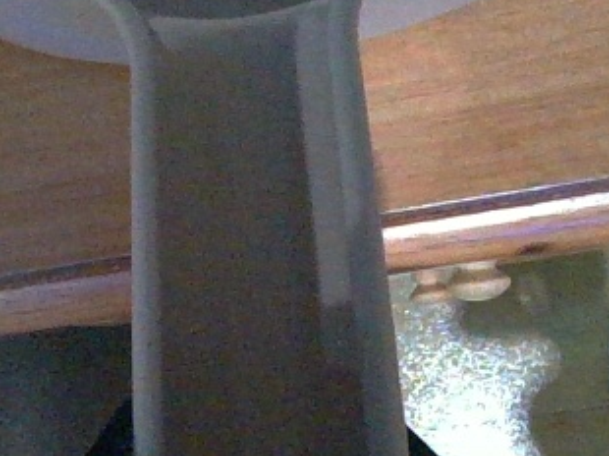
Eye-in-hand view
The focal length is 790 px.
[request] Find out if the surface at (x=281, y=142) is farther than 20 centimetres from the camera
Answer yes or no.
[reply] no
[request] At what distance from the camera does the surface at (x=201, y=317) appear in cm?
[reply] 9.3 centimetres
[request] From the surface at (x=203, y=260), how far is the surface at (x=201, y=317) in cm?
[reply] 0.8 centimetres
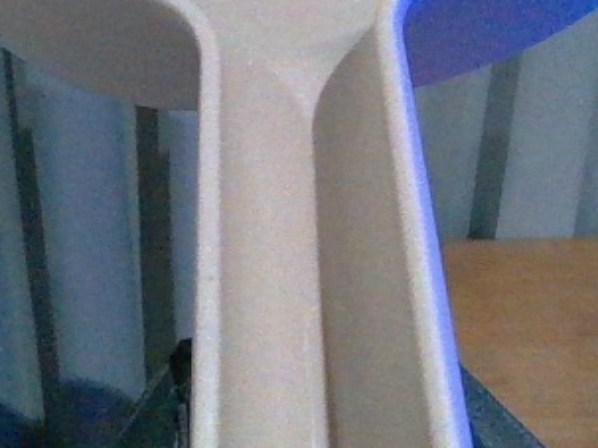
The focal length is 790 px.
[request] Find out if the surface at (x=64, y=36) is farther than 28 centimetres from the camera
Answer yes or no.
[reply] no
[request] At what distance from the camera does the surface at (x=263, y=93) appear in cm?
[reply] 11.7 centimetres
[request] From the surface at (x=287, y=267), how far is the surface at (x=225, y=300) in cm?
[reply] 2.1 centimetres
